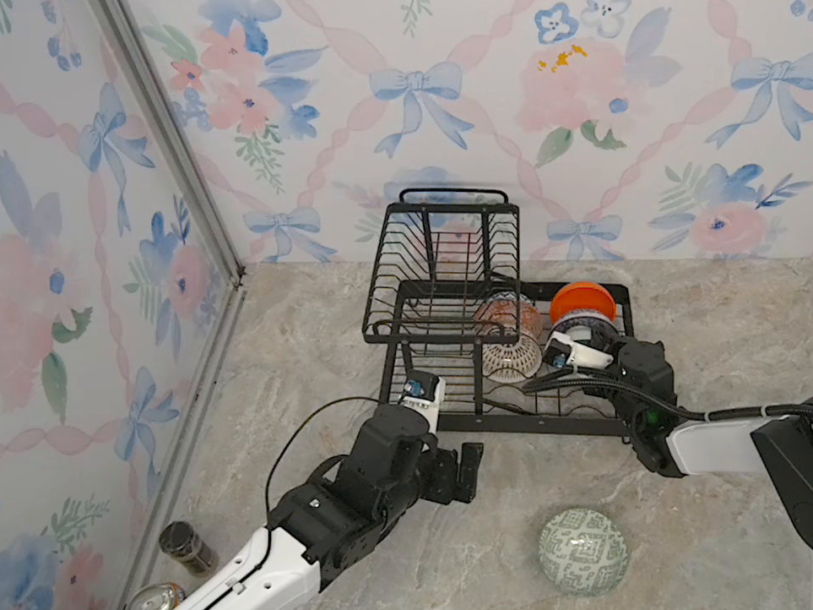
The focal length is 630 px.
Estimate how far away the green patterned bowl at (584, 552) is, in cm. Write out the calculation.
Real size: about 11.1 cm
Endpoints: (553, 522), (614, 583)
Size in pixels = sqrt((614 - 553)^2 + (583 - 522)^2) = 86 px
Depth = focal length * real size / size in pixels = 630 * 11.1 / 86 = 81.3 cm
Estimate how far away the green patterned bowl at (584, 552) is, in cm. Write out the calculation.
Real size: about 11.6 cm
Endpoints: (553, 583), (614, 522)
Size in pixels = sqrt((614 - 553)^2 + (583 - 522)^2) = 86 px
Depth = focal length * real size / size in pixels = 630 * 11.6 / 86 = 85.0 cm
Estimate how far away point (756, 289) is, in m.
1.20
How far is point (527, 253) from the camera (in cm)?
124.7
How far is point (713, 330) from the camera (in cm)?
114.3
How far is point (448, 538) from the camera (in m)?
0.90
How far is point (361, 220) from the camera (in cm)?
118.0
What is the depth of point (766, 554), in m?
0.89
